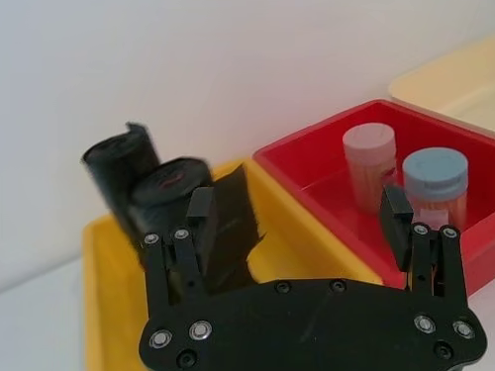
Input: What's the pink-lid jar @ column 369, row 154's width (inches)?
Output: Best guess: 1.8 inches.
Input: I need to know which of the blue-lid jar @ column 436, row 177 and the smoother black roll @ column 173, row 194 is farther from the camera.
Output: the blue-lid jar
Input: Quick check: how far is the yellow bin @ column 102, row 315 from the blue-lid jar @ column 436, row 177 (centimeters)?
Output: Roughly 26.6 centimeters in a straight line.
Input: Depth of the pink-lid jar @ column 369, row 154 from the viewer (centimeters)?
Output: The camera is 36.7 centimeters from the pink-lid jar @ column 369, row 154.
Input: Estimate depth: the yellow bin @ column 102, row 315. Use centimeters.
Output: Close to 27.9 centimeters.
